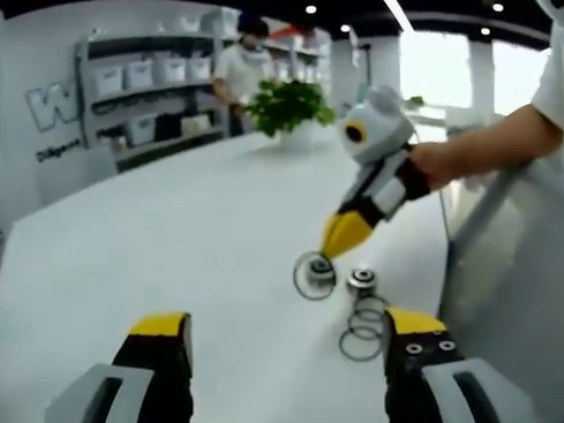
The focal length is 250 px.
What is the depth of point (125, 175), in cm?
90.9
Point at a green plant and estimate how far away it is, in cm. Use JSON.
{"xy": [285, 106], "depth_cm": 87.1}
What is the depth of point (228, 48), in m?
1.474
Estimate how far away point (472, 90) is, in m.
3.344
